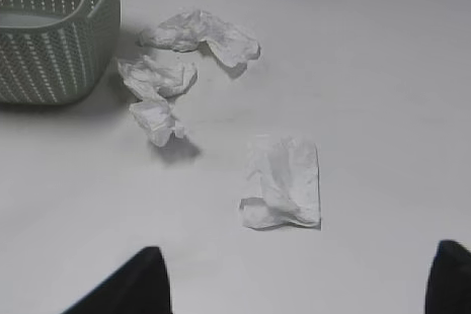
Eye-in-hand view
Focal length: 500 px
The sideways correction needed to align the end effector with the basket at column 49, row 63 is 175 millimetres left.
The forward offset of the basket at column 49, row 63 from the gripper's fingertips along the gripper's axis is 265 millimetres.
